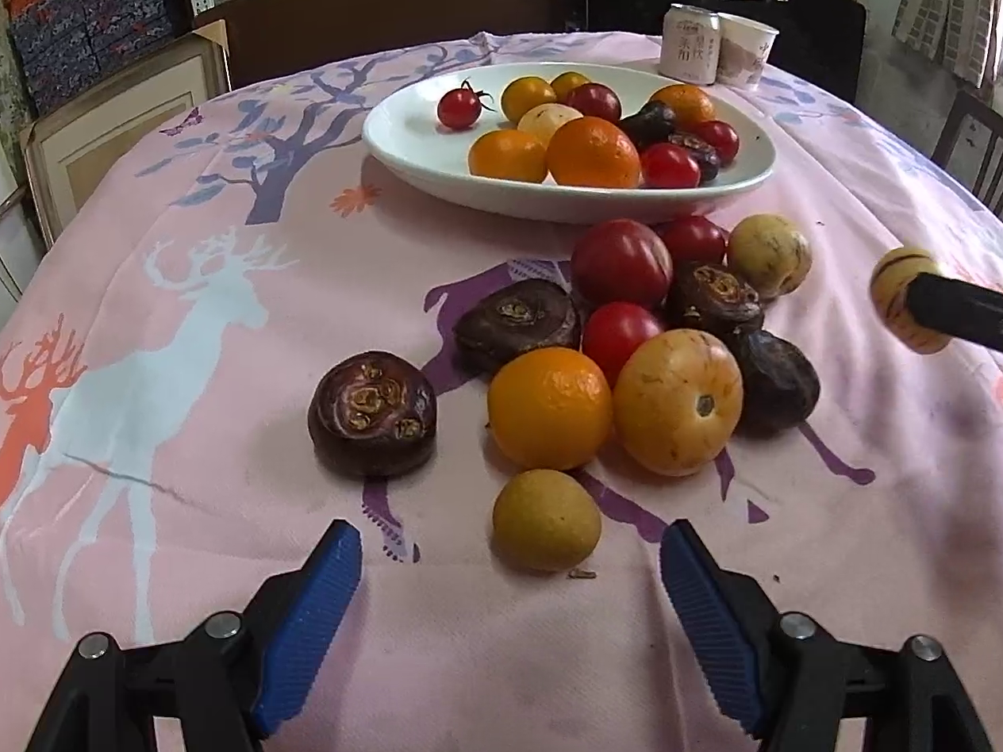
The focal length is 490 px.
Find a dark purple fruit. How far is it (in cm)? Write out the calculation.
Pixel: (373, 408)
Edges: (308, 414), (436, 414)
Span in the image = 436 - 308 = 128 px
Actual span ~ 4.0 cm
Distance from the camera = focal length * actual span / span in the image = 490 * 4.0 / 128 = 15.3 cm
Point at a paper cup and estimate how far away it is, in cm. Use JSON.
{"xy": [747, 40], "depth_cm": 36.9}
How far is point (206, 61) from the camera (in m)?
0.746
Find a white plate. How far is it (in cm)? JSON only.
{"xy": [404, 136], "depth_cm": 27.3}
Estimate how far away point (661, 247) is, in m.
0.174
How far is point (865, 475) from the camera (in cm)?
14.3
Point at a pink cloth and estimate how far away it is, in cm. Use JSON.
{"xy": [501, 742], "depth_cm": 10.1}
